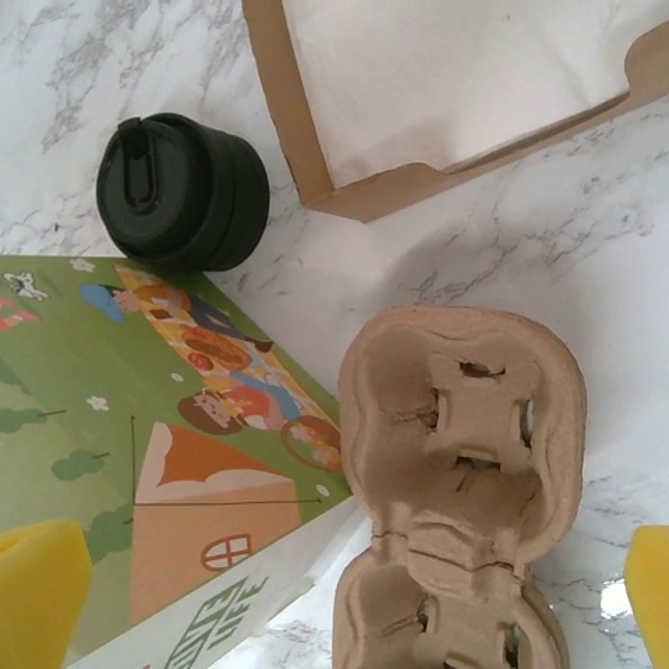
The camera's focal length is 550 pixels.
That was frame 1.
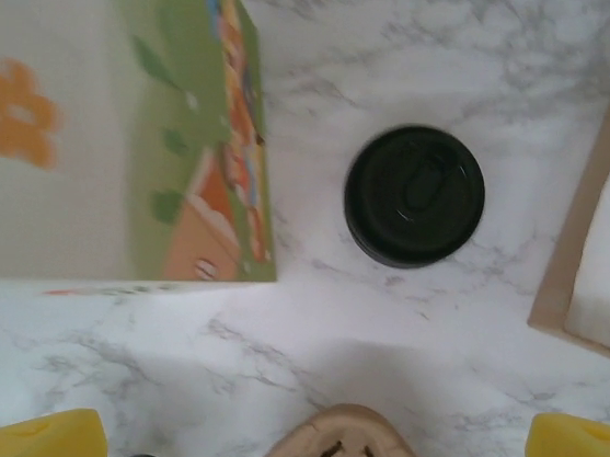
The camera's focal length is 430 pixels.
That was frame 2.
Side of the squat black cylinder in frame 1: left.
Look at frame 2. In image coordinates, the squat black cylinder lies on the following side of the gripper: right.
